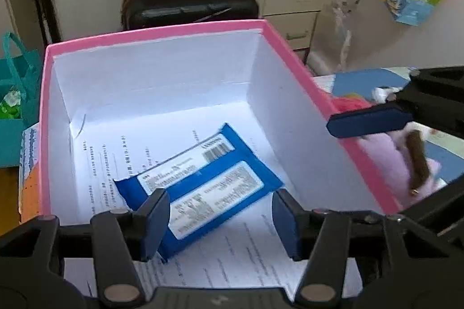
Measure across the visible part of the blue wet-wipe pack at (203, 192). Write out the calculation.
Physical size ≈ 7.4 cm
Edges: (179, 153), (223, 223)
Size in the image = √((223 - 179)² + (223 - 153)²) = 83 px
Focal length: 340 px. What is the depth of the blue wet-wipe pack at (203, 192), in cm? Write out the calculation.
Distance = focal length · physical size / size in the image = 340 · 7.4 / 83 = 30.3 cm
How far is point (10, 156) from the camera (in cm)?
78.1
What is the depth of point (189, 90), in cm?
34.8
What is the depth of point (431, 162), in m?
0.327
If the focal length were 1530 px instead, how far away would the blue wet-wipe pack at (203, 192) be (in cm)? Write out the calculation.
Distance = focal length · physical size / size in the image = 1530 · 7.4 / 83 = 136.4 cm
